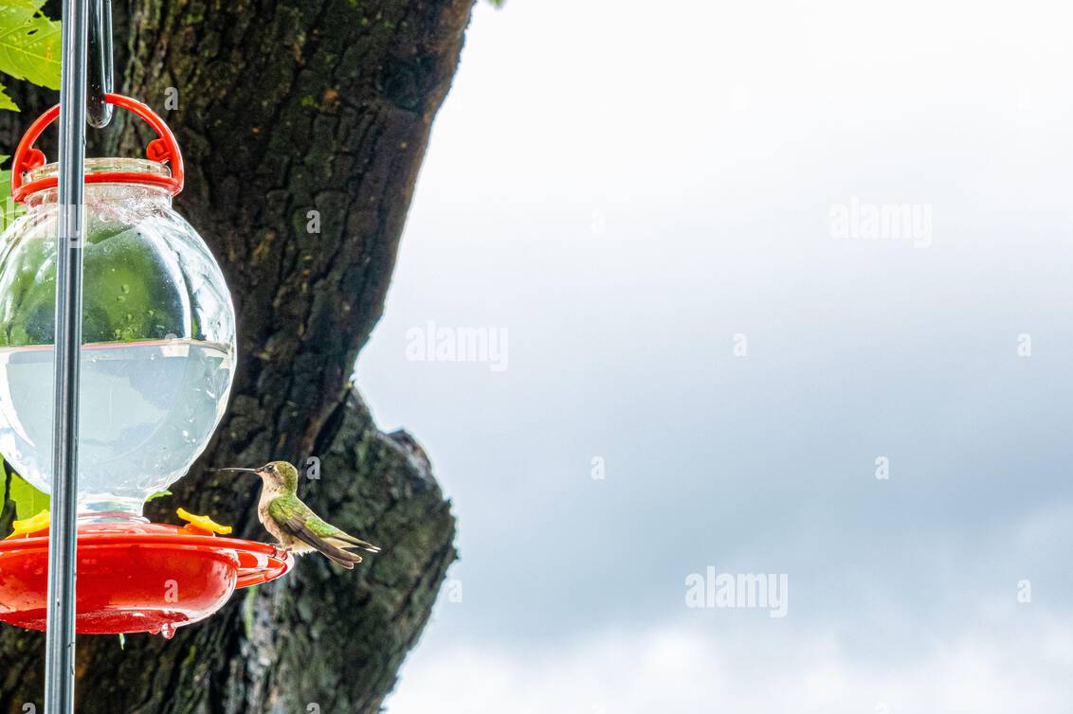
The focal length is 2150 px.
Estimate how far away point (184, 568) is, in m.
0.90
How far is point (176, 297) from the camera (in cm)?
104.5
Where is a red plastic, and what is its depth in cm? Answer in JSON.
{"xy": [113, 575], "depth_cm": 89.0}
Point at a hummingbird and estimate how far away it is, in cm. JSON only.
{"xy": [300, 518], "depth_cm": 112.5}
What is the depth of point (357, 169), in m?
1.35
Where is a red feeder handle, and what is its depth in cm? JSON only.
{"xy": [152, 151], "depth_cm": 104.3}
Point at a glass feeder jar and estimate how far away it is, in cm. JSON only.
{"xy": [119, 328], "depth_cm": 103.5}
